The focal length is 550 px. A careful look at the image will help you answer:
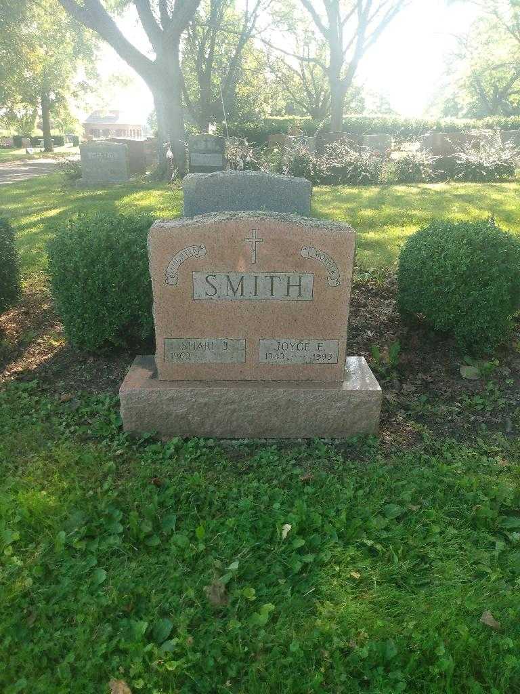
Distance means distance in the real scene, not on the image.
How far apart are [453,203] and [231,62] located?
2035 centimetres

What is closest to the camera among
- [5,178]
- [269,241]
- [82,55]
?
[269,241]

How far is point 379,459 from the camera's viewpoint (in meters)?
3.65

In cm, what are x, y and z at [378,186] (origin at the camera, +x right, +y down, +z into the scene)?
(297, -402, 1377)

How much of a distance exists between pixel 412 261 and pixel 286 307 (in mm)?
1878

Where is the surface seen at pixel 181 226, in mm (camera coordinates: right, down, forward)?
(-504, -774, 3529)

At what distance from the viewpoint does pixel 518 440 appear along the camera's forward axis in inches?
152

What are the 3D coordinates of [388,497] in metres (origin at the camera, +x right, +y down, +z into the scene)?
(0.75, 0.88, 3.20)

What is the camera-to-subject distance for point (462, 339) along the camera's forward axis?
4922 mm

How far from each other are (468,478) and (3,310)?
4651 millimetres

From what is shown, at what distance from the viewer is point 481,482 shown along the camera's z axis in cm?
331

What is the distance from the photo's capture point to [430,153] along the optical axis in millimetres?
16172

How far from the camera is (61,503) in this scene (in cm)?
308

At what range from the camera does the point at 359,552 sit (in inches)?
110

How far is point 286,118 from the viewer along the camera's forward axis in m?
26.8

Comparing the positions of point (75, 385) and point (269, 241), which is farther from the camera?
point (75, 385)

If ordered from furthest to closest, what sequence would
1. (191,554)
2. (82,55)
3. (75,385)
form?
(82,55)
(75,385)
(191,554)

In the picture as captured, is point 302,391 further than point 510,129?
No

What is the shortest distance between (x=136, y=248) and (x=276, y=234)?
1.62 meters

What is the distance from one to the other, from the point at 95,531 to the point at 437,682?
1.76 meters

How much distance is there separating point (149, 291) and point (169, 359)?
1.09 meters

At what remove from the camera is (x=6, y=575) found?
8.54 ft

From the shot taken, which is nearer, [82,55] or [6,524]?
[6,524]
